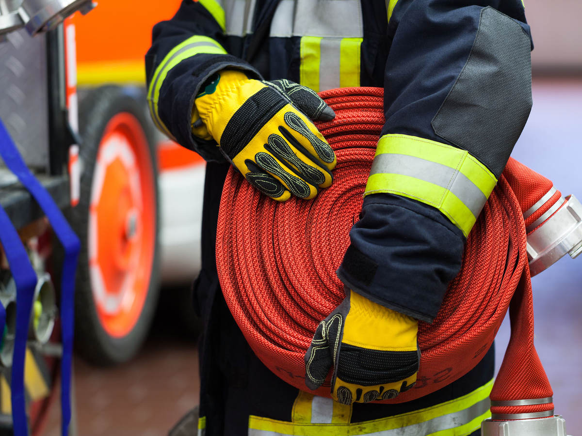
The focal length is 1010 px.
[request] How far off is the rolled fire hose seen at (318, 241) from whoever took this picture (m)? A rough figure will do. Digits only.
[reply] 1.3
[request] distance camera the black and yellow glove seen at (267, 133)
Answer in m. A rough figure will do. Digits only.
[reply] 1.3
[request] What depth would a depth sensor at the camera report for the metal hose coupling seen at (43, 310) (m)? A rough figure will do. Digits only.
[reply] 1.8
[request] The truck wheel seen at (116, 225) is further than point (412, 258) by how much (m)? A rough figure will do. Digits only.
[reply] 1.5
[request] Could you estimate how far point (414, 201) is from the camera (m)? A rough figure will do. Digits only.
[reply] 1.2
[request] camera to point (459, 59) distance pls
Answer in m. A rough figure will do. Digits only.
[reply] 1.2
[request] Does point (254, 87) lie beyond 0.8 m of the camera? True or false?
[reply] true
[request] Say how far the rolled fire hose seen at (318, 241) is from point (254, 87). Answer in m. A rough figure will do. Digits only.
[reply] 0.2
